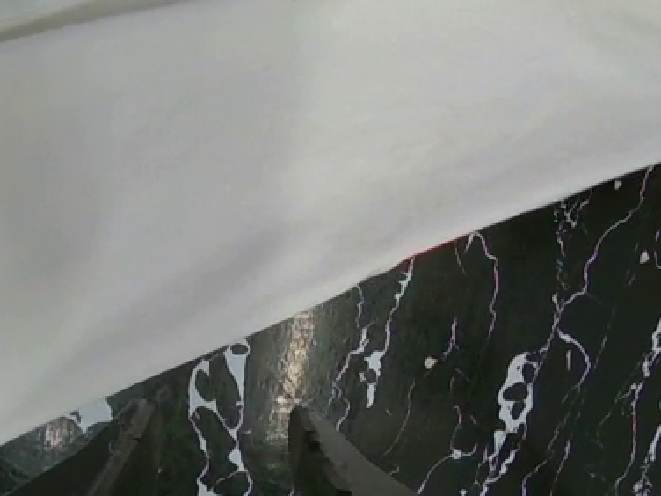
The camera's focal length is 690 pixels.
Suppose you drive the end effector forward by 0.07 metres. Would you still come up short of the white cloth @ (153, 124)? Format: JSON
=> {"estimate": true}
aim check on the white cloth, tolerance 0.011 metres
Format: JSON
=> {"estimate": false}
